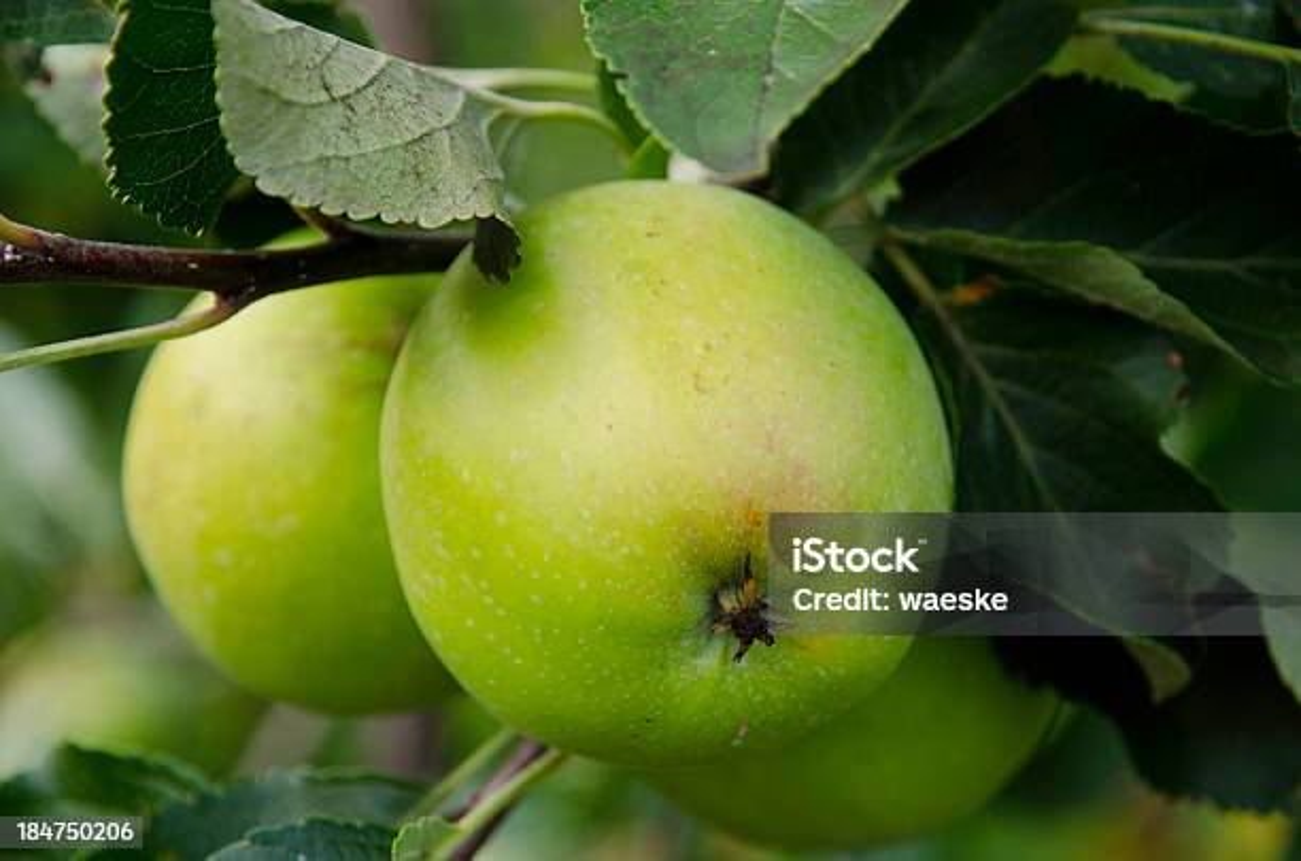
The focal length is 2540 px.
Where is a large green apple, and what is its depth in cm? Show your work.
Location: (649, 468)
Edges: (547, 740), (747, 196)
Apparent size = sqrt((747 - 547)**2 + (740 - 196)**2) = 580 px
Real size ~ 7.1 cm
Depth = focal length * real size / apparent size = 2540 * 7.1 / 580 = 31.1 cm
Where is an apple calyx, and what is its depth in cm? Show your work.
Location: (742, 613)
Edges: (745, 655), (747, 553)
Apparent size = sqrt((747 - 745)**2 + (655 - 553)**2) = 102 px
Real size ~ 1.3 cm
Depth = focal length * real size / apparent size = 2540 * 1.3 / 102 = 32.4 cm
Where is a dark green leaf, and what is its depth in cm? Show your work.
Location: (1063, 426)
Edges: (987, 277), (1187, 677)
Apparent size = sqrt((1187 - 987)**2 + (677 - 277)**2) = 447 px
Real size ~ 6.5 cm
Depth = focal length * real size / apparent size = 2540 * 6.5 / 447 = 36.9 cm
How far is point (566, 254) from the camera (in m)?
0.321
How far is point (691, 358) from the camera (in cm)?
30.8
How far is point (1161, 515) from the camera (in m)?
0.361
